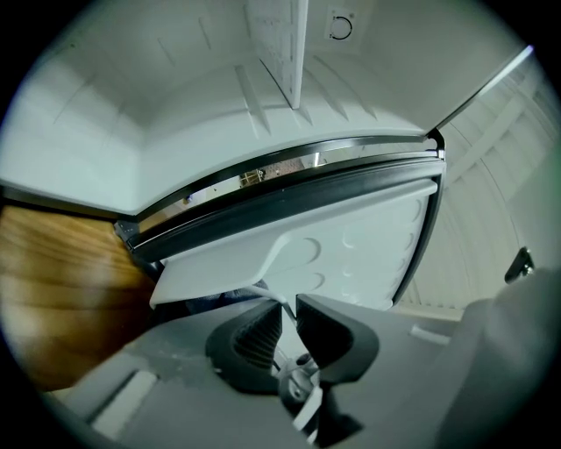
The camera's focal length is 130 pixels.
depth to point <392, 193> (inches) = 4.6
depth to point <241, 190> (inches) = 4.1
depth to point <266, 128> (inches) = 4.0
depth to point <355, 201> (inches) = 4.5
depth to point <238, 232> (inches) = 4.5
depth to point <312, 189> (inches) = 4.2
